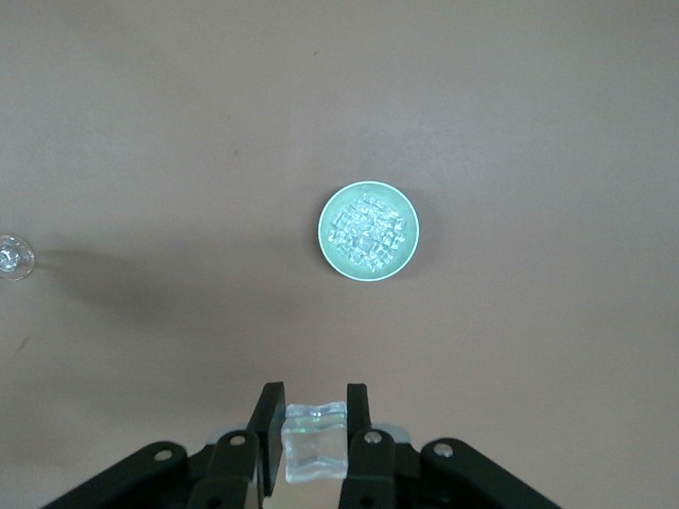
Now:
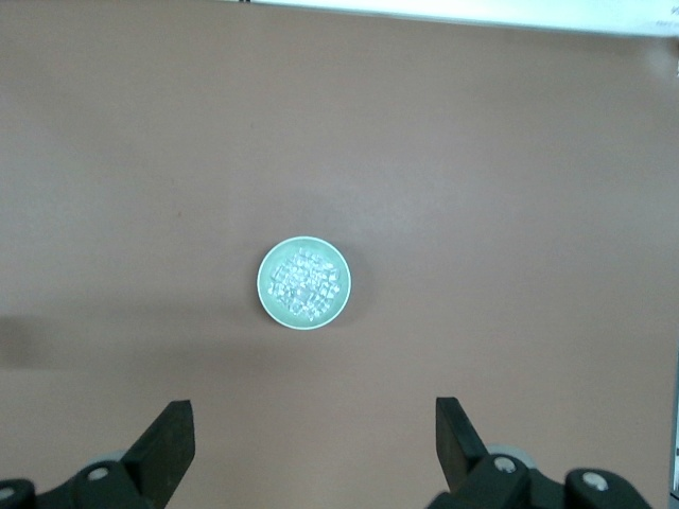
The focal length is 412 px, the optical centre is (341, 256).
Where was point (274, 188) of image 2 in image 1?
[337, 126]
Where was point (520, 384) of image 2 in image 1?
[594, 351]
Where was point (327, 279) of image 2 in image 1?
[392, 228]
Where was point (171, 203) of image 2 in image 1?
[227, 140]
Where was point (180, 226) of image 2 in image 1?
[237, 166]
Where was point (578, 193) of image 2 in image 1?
out of view
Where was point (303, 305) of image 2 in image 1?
[365, 255]
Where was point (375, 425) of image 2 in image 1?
[432, 382]
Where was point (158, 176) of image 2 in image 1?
[214, 111]
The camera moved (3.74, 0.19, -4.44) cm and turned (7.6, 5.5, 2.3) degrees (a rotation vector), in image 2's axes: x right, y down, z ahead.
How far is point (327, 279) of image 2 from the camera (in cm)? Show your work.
Match in image 1: (392, 228)
Lens distortion: small
Without the rotation = (392, 228) rotated by (-7.6, -5.5, -2.3) degrees = (352, 282)
Disparity in x = 352 - 327 = 25 px
Pixels from centre = 352 - 341 = 11 px
Depth = (focal length * move right - pixels from centre * move ahead) / disparity = (412 * 3.74 - 11 * (-4.44)) / 25 = (1540.88 - (-48.84)) / 25 = 1589.72 / 25 = 63.6 cm
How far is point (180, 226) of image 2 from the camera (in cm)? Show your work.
Match in image 1: (237, 166)
Lens distortion: small
Without the rotation = (237, 166) rotated by (-7.6, -5.5, -2.3) degrees = (194, 225)
Disparity in x = 194 - 180 = 14 px
Pixels from centre = 194 - 341 = -147 px
Depth = (focal length * move right - pixels from centre * move ahead) / disparity = (412 * 3.74 - (-147) * (-4.44)) / 14 = (1540.88 - 652.68) / 14 = 888.2 / 14 = 63.4 cm
